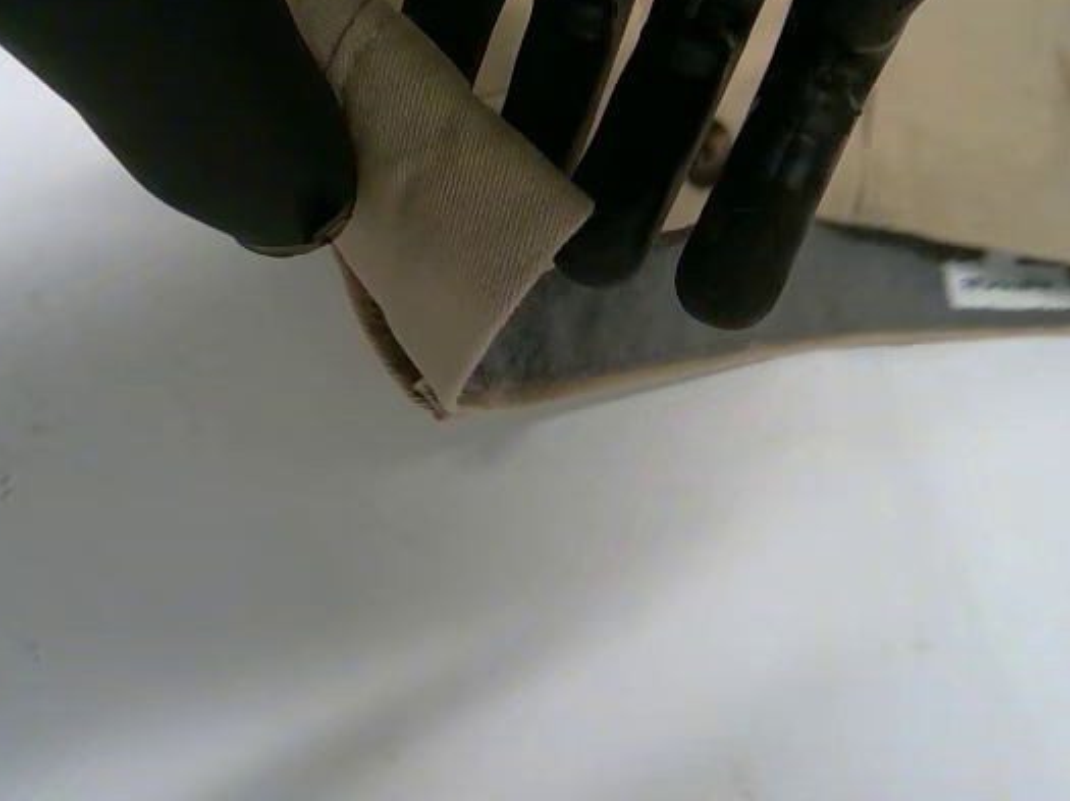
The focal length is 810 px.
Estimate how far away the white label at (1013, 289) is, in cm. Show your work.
True span: about 2.0 cm
Edge pixels: (1013, 257), (1013, 310)
Span in pixels = 310 - 257 = 53 px
Distance from the camera = focal length * true span / span in pixels = 810 * 2.0 / 53 = 30.6 cm
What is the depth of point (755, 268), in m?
0.118
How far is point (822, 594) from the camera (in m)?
0.230
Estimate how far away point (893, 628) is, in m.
0.237
